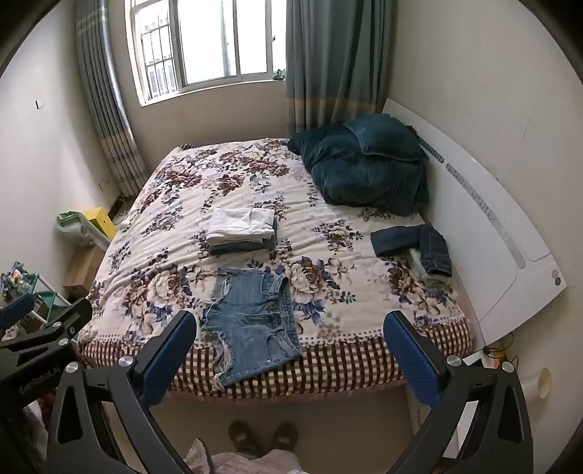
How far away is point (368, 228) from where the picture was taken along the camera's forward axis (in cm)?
108.6

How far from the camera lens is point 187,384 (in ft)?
1.99

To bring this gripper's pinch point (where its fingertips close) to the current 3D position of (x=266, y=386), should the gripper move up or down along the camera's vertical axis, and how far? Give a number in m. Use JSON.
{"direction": "down", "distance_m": 0.409}

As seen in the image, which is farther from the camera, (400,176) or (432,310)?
(400,176)

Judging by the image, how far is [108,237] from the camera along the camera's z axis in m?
1.54

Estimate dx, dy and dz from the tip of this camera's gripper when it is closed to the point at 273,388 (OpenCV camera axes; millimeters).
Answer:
(-54, 414, 481)

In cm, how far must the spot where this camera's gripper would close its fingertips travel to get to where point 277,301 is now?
71.1

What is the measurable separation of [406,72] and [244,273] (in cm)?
181.9

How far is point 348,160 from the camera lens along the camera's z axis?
3.722 feet

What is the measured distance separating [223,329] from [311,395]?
14.91 inches

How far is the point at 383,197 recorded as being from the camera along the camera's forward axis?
3.641 feet

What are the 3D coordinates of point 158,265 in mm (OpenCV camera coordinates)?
(-611, 88, 914)

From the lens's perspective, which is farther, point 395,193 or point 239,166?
point 239,166

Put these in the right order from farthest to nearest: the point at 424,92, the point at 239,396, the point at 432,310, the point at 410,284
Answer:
the point at 424,92 → the point at 410,284 → the point at 432,310 → the point at 239,396

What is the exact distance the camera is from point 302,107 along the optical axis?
5.396 feet

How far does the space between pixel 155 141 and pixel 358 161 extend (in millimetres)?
1962

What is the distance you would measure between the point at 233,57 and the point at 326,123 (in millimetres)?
1073

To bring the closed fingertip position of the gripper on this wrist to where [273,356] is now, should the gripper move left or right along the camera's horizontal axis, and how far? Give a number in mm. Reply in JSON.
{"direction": "left", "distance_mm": 54}

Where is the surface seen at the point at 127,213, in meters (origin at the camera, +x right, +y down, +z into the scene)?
(-1.748, -0.362, 1.933)

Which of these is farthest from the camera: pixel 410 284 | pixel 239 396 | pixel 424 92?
pixel 424 92

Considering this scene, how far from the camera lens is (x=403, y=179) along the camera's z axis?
105.3 cm

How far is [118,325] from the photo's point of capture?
708 mm

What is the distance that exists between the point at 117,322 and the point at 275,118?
1.93 m

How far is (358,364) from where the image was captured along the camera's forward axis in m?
0.65

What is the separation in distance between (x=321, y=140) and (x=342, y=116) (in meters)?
0.64

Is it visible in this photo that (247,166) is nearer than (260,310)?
No

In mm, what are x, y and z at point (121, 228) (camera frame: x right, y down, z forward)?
(-1076, -120, 1136)
